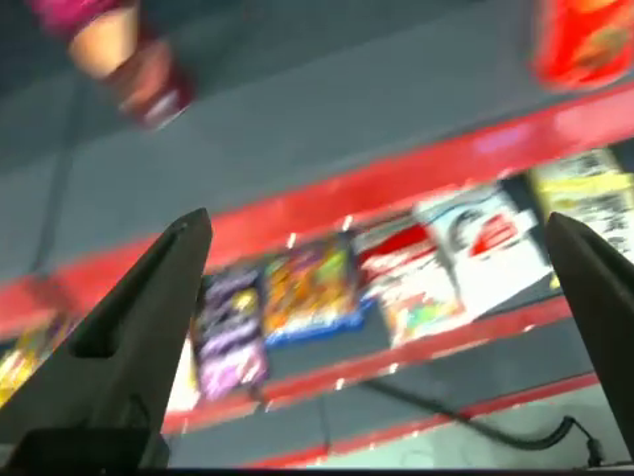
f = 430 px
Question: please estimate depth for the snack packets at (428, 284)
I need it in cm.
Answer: 64 cm

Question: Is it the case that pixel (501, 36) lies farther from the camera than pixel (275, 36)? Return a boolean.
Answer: false

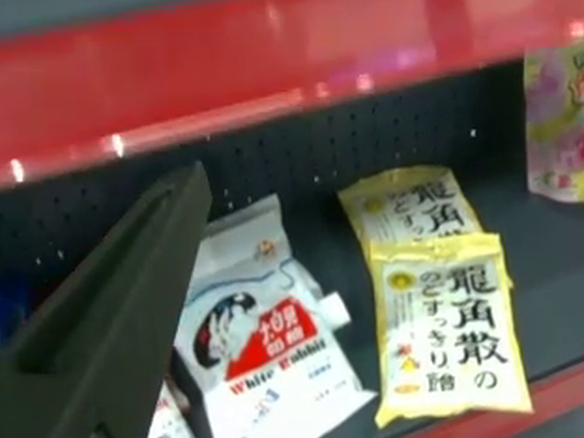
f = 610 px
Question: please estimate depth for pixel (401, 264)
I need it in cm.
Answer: 59 cm

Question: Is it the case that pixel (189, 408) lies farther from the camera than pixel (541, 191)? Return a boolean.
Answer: false

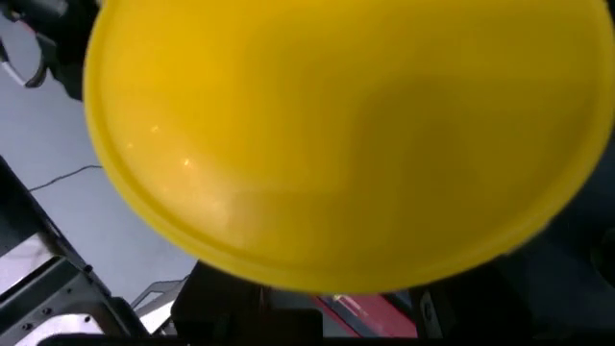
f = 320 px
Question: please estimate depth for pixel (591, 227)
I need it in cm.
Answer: 29 cm

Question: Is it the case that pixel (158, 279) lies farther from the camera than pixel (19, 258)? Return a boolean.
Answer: true

